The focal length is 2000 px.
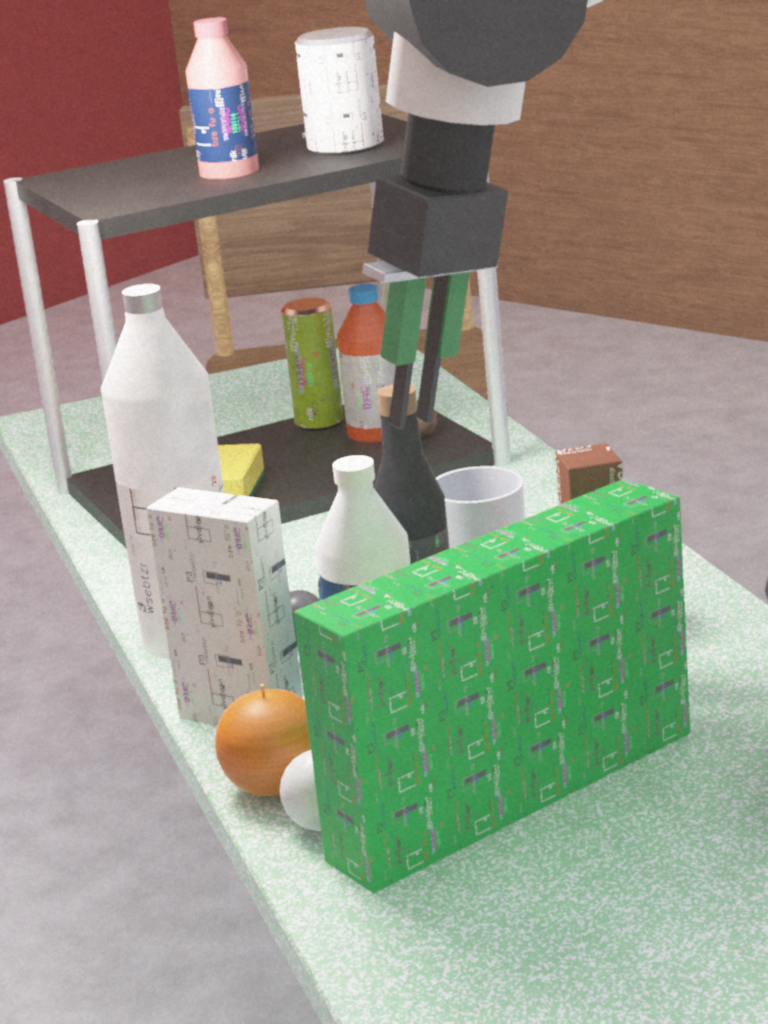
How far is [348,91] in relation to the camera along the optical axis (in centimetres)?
188.8

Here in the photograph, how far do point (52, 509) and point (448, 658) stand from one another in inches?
32.35

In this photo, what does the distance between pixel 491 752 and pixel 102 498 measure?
2.475ft

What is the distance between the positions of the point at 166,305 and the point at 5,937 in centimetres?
281.4

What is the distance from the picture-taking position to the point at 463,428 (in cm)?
209.1

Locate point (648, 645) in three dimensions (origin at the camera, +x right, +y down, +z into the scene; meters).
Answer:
(0.190, 0.096, 1.434)

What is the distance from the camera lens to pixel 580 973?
1.228 meters

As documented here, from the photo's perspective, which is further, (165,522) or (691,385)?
(691,385)

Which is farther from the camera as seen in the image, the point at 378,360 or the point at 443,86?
the point at 378,360

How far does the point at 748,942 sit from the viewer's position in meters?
1.241

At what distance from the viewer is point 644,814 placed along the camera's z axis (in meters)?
1.390

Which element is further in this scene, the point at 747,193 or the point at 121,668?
the point at 747,193

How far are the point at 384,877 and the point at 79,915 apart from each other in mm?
1306

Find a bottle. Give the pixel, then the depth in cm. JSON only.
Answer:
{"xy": [363, 363], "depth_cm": 204.8}

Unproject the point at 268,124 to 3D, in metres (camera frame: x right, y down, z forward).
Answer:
(-0.174, -0.585, 3.022)

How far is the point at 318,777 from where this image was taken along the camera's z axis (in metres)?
1.343

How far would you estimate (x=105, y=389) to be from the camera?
5.327 feet

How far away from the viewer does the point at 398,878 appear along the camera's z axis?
1.341 m
